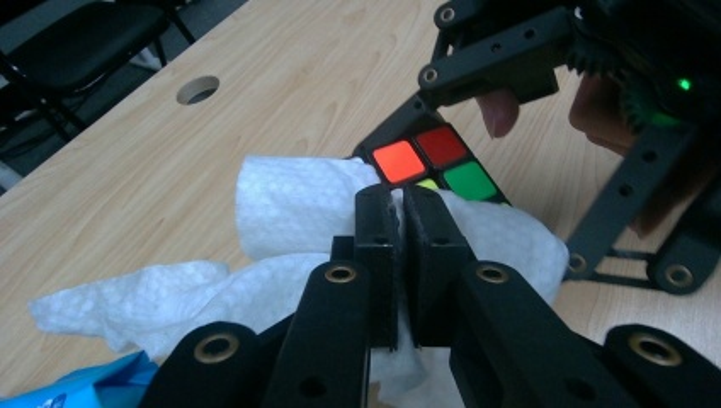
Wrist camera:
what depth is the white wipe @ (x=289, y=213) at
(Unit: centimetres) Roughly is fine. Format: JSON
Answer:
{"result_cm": 10}
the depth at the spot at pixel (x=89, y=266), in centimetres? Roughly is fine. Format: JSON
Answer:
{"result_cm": 28}
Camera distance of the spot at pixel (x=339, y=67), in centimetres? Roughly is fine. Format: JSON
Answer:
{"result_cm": 37}
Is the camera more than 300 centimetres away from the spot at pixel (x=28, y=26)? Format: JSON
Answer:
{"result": false}
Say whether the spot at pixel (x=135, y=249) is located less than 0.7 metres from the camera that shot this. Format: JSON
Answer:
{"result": true}
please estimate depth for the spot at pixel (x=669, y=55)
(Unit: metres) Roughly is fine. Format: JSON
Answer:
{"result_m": 0.09}
